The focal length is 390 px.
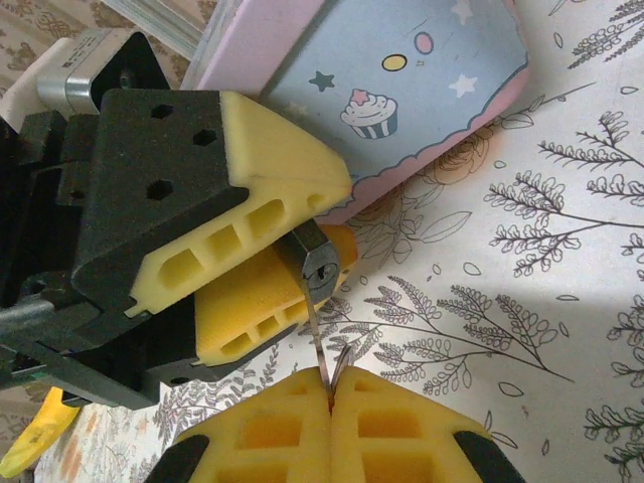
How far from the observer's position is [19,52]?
0.575 m

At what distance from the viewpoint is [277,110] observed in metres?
0.115

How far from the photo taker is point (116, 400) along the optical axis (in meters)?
0.119

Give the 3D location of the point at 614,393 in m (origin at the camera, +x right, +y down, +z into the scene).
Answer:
(0.062, 0.033, 0.084)

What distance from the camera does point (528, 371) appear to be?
0.322 ft

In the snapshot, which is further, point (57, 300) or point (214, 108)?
point (214, 108)

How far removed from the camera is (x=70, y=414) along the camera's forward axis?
1.364 ft

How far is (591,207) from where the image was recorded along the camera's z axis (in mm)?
102

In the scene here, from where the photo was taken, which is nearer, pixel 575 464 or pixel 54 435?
pixel 575 464

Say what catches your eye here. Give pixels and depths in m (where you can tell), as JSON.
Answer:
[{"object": "key", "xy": [318, 342]}, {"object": "padlock", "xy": [320, 270], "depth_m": 0.117}, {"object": "tin", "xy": [403, 81], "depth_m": 0.107}]

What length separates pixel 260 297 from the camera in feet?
0.404

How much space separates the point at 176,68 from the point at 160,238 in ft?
2.444

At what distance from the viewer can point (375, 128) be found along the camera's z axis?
0.394 feet

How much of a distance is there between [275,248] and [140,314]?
45mm

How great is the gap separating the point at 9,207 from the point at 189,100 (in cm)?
4.9

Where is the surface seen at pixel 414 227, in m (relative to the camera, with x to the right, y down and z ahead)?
(0.034, -0.005, 0.149)

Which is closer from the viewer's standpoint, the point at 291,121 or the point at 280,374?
the point at 291,121

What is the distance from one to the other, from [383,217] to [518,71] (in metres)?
0.074
